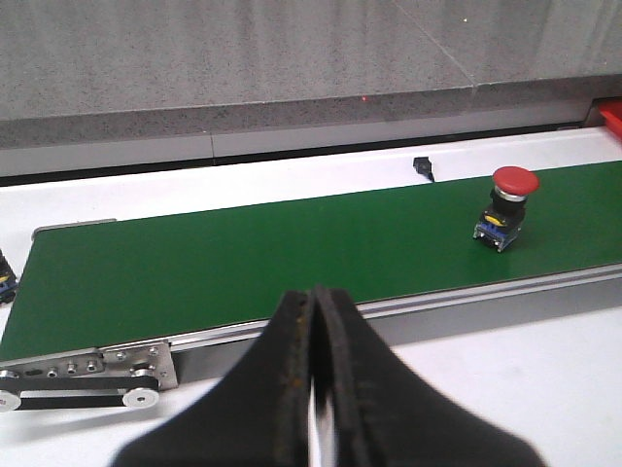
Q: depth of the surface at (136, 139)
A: Around 24.8in.
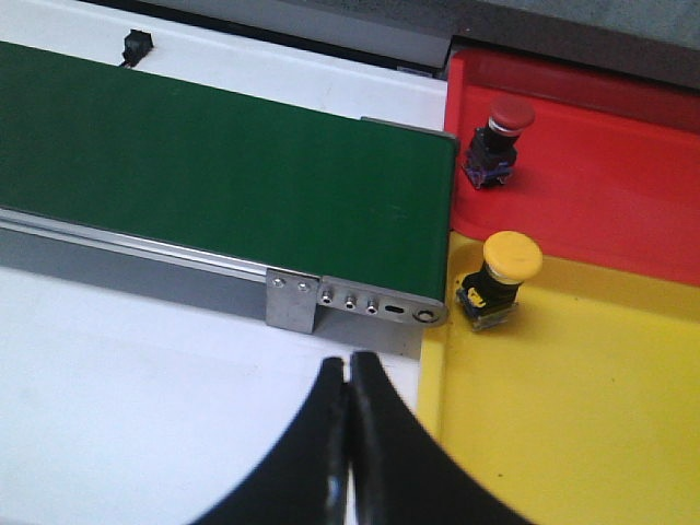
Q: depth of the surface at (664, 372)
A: Around 15.4in.
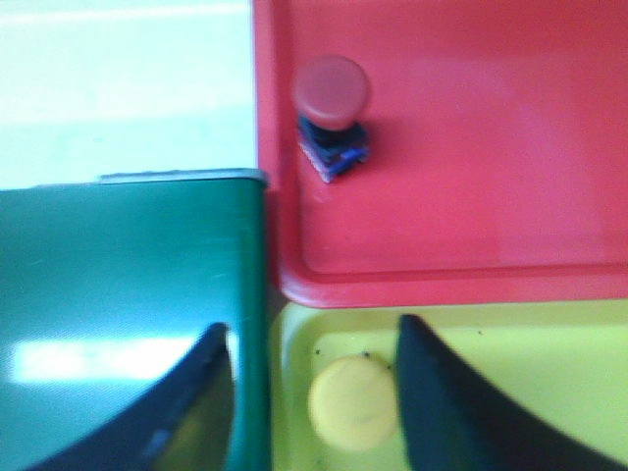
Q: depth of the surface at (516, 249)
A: Around 11.4in.
